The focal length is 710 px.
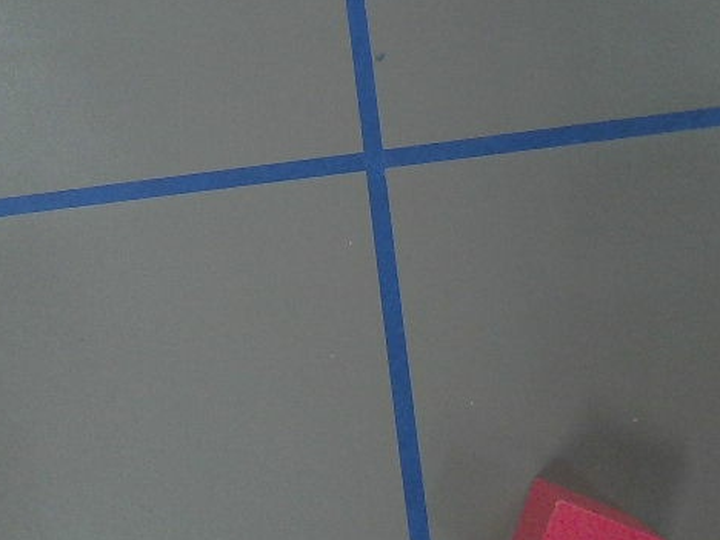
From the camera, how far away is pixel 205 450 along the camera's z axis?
37.0cm

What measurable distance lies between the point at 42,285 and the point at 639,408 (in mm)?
319

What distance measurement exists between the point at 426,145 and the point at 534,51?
7.6cm

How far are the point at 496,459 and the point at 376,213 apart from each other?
140 millimetres

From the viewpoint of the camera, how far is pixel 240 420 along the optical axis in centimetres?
37.1

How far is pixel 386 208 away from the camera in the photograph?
0.38m

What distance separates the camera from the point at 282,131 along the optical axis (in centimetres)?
38.4

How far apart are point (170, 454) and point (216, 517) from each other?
0.04m

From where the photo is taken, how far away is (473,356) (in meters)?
0.37

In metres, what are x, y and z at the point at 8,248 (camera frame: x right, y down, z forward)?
(-0.193, -0.012, 0.384)

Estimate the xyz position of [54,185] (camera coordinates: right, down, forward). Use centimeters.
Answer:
(-16.8, -4.7, 38.6)

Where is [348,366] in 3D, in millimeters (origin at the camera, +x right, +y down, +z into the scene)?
(-6, 50, 372)

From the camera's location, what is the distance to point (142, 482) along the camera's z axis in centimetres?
37.0

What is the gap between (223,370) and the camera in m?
0.37

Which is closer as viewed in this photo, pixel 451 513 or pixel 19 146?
pixel 451 513

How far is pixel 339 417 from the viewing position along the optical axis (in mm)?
370

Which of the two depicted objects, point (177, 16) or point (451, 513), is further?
point (177, 16)

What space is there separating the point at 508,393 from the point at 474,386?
0.02 metres

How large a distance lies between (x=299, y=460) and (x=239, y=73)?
8.27 inches

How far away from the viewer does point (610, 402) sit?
366 millimetres
